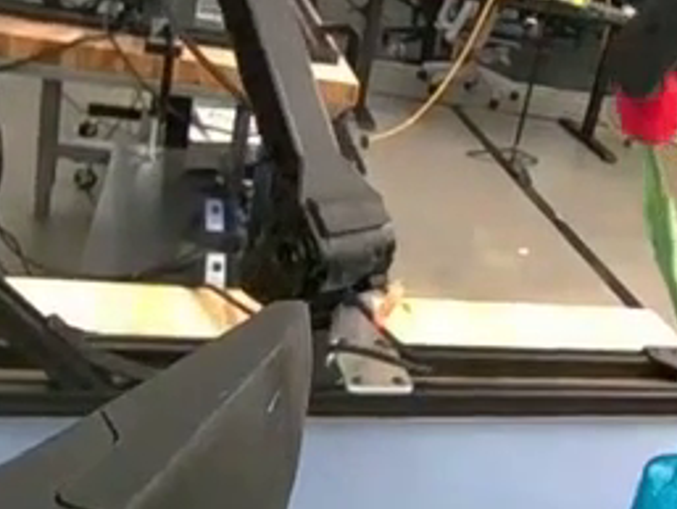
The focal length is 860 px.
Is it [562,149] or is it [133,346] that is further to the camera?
[562,149]

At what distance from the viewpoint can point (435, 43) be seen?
15.070ft

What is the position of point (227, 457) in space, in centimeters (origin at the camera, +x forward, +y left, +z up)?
(7.9, 0.9, -1.8)

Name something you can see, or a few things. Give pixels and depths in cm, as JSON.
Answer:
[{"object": "red tulip sprig", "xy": [657, 109], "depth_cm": 34.5}]

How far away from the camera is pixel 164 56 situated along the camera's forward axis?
1528mm

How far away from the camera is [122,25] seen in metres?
1.556

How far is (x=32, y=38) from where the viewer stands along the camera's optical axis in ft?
5.005

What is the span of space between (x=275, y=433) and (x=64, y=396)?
535 millimetres

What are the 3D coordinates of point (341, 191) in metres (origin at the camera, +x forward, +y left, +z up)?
(0.600, -0.004, 0.044)

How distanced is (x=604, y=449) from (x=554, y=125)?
437.7 cm

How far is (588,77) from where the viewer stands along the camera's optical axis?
4.483m

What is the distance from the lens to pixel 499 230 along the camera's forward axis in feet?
10.451

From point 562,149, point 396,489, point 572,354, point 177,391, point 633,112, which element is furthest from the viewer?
point 562,149

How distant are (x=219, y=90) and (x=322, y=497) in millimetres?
1120

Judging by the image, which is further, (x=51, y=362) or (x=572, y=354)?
(x=572, y=354)

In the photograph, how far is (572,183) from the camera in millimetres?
3888

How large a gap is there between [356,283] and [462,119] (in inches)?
158.35

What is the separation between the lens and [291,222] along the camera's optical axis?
0.595 meters
